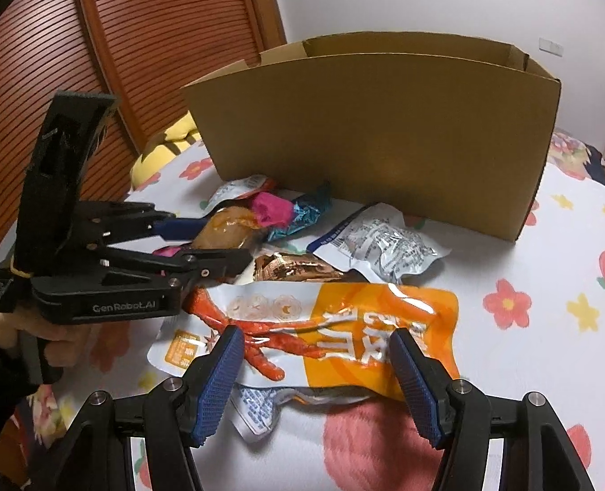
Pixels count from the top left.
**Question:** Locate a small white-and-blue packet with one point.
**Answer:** x=257, y=409

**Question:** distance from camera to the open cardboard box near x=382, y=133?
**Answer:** 16.3 centimetres.

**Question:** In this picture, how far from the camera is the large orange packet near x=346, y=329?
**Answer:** 12.7 centimetres.

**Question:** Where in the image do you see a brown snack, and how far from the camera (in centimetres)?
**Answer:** x=230, y=231, 19.1 centimetres

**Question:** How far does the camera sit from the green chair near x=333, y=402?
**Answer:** I can't find the green chair in this picture.

